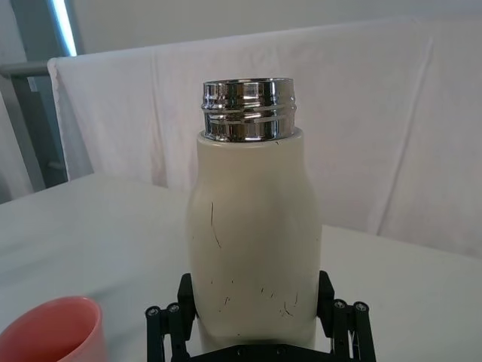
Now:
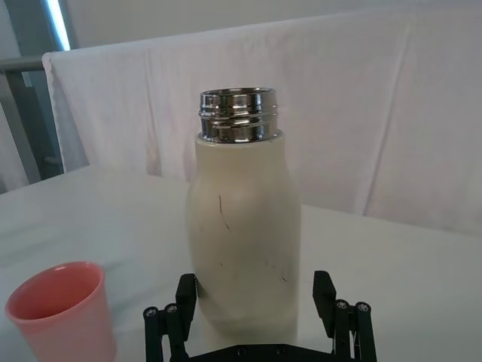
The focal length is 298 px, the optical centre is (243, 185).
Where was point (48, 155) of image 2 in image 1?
[52, 160]
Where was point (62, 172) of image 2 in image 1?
[65, 179]
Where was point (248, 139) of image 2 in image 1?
moved
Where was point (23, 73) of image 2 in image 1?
[29, 78]
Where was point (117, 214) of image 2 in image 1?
[120, 229]
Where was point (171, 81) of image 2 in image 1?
[178, 89]
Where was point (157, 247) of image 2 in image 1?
[160, 268]
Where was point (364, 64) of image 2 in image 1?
[383, 76]
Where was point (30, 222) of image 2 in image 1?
[29, 235]
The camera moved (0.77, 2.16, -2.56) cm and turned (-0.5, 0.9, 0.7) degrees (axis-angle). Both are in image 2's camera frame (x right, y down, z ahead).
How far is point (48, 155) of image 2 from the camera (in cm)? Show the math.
In image 1: (52, 160)
Lens distortion: small
Corrected for the turn = (52, 160) rotated by (0.5, -0.9, -0.7) degrees = (45, 159)
Disparity in y = 159 − 155 = 4 px, too small to triangulate
Estimated depth ≈ 115.2 cm
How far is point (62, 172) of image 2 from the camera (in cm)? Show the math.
In image 1: (65, 179)
Lens distortion: small
Corrected for the turn = (65, 179) rotated by (0.5, -0.9, -0.7) degrees = (58, 179)
Disparity in y = 179 − 172 = 7 px, too small to triangulate
Estimated depth ≈ 115.2 cm
